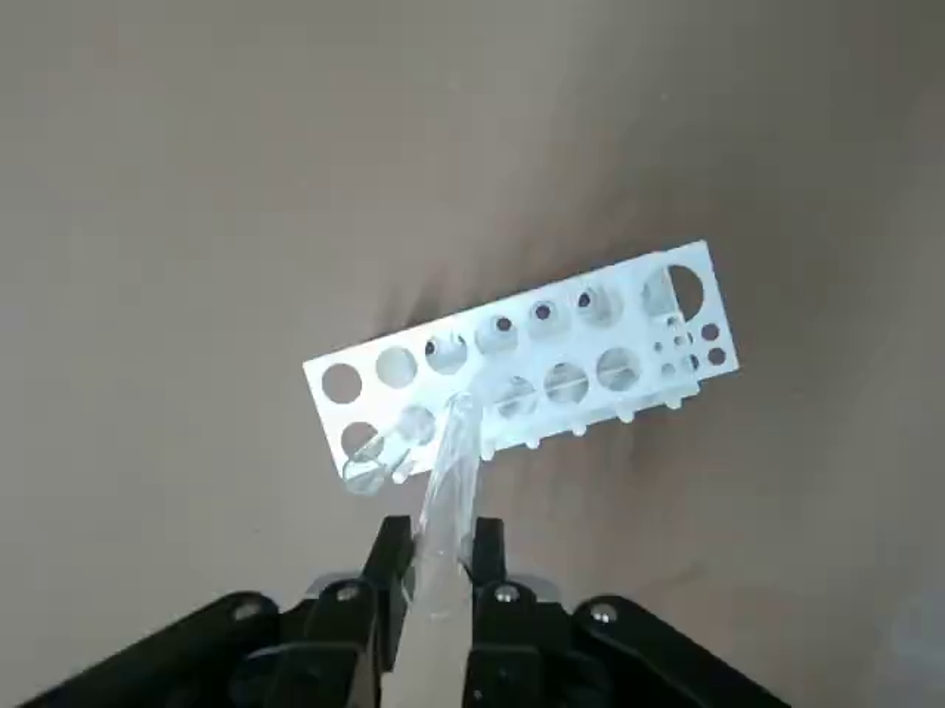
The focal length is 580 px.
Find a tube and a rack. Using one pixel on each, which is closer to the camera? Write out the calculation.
Tube: at (448, 494), depth: about 16.0 cm
Rack: at (516, 369), depth: about 30.3 cm
Depths: 16.0 < 30.3
Closer to the camera: tube
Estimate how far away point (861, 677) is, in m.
0.407
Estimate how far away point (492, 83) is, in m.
0.376
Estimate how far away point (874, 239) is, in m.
0.368
